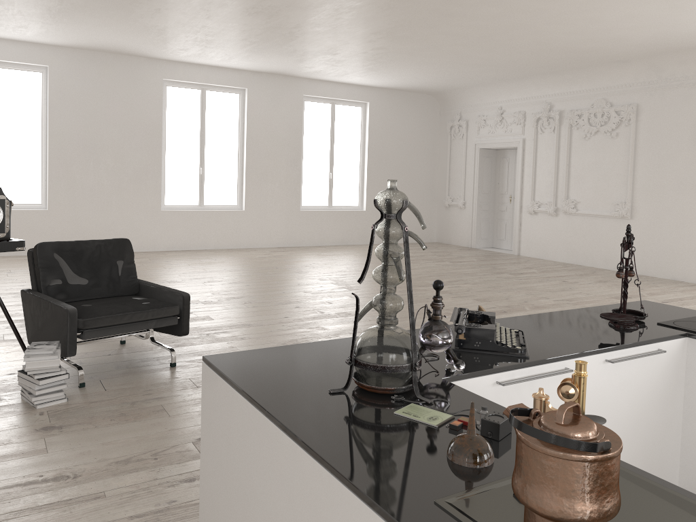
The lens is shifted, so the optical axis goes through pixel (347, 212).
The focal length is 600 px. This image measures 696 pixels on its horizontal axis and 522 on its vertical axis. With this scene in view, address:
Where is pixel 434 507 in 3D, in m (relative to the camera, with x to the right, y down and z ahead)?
(0.17, 0.59, 1.20)

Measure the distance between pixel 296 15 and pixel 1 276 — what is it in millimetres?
5623

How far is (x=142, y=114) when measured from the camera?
11.8m

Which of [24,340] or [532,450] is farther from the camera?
[24,340]

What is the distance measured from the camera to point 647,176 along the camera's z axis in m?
10.8

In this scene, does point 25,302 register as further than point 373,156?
No

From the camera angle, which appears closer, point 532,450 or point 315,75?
point 532,450

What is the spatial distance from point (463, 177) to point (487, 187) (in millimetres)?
658

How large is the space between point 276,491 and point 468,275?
8.84m

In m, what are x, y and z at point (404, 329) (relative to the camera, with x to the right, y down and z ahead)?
(0.18, 0.37, 1.88)

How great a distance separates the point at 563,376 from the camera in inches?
91.2

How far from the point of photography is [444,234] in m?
15.6

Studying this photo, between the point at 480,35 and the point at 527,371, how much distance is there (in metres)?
7.81

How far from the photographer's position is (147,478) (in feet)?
9.94

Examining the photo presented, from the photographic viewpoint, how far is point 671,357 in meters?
2.69

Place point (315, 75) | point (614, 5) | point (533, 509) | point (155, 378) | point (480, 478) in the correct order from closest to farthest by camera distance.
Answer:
point (533, 509)
point (480, 478)
point (155, 378)
point (614, 5)
point (315, 75)

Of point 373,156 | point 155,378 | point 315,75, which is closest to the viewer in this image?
point 155,378

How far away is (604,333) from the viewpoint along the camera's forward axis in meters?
2.69

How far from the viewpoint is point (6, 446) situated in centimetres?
334

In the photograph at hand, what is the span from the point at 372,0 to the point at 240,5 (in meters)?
1.78

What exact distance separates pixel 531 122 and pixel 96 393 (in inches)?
436

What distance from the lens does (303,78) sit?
44.5 ft

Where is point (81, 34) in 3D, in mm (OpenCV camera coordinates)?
(-4421, -2960, 9957)
